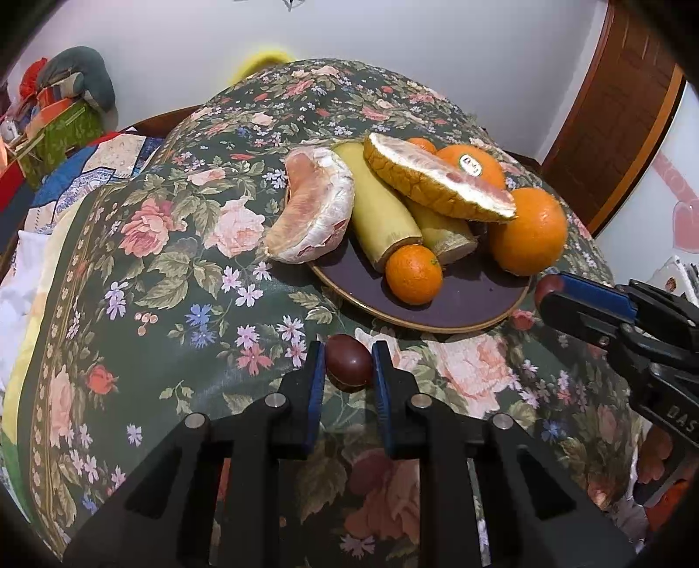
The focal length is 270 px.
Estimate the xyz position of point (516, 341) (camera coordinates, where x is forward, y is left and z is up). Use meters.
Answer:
(0.148, -0.108, -0.039)

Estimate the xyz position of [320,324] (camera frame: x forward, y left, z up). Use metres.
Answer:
(0.141, 0.016, -0.023)

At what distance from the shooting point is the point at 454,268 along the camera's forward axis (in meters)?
0.179

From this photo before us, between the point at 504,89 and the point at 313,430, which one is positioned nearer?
the point at 313,430

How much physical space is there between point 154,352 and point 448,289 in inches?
6.96

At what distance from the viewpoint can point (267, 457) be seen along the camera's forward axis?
0.055m

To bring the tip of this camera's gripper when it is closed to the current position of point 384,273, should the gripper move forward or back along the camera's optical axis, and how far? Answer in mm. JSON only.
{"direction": "forward", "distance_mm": 29}

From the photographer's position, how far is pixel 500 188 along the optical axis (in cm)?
16.6

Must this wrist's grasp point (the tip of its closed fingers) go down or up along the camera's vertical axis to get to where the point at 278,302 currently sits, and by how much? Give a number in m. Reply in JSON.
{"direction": "up", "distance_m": 0.024}

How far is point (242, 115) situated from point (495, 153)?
15.67 inches

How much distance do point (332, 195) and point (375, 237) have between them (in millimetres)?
34

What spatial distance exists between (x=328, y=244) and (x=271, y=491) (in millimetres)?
114

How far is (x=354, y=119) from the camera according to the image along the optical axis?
0.350m

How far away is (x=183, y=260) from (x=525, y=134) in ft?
7.669

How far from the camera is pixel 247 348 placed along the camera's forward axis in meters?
0.123

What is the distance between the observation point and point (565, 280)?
116 millimetres

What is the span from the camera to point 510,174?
0.279m

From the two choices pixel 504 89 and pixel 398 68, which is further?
pixel 504 89

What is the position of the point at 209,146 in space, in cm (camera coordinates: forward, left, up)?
(24.1, 15.6, 15.0)

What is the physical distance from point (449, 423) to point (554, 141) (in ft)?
8.042

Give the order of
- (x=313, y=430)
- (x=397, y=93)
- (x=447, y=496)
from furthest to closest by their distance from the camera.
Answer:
(x=397, y=93)
(x=313, y=430)
(x=447, y=496)

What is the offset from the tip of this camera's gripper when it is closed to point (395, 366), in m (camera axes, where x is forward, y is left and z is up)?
(0.002, -0.024, -0.009)

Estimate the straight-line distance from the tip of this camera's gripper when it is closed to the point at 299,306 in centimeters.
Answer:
3.7

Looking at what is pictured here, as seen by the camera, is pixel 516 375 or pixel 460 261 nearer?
pixel 516 375

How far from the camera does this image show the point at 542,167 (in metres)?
1.674

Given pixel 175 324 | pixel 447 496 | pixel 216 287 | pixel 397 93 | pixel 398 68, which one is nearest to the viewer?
pixel 447 496

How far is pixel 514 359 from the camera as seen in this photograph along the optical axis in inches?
5.54
